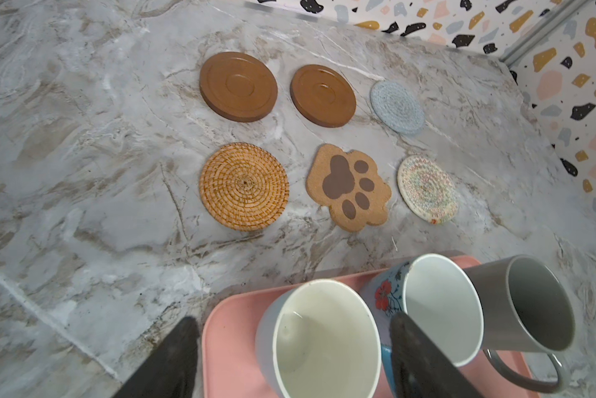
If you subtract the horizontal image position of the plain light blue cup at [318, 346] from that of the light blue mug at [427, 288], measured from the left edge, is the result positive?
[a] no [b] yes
[b]
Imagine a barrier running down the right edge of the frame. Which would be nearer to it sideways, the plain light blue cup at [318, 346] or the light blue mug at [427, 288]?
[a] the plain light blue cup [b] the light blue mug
[b]
